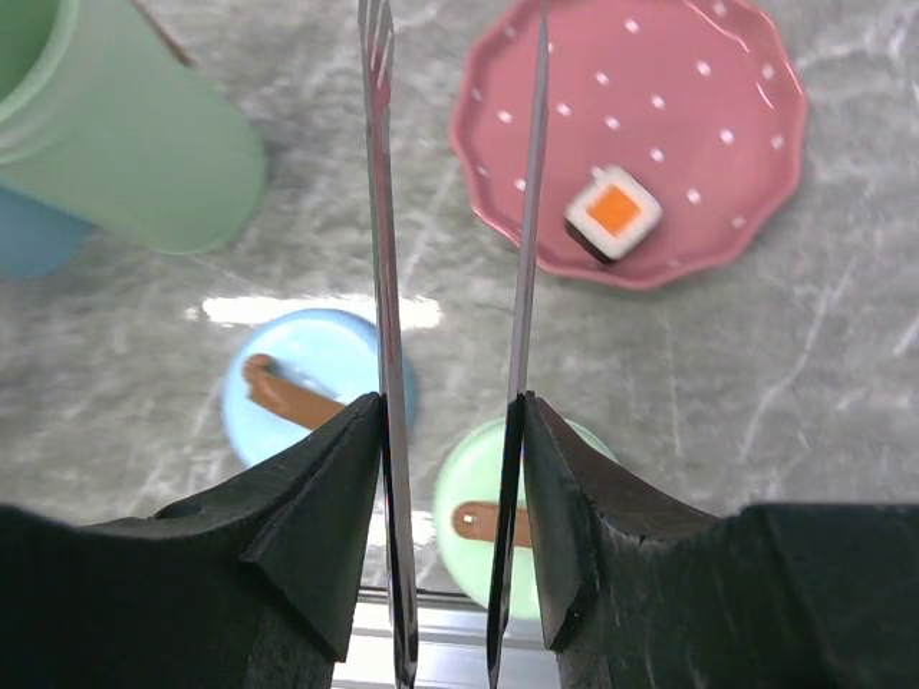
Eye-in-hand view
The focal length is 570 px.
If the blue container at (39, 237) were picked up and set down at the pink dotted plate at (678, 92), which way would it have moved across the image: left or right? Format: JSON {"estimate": "right"}
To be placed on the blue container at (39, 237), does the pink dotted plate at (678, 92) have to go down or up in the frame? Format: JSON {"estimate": "down"}
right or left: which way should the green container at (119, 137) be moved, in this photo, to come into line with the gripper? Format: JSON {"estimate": "right"}
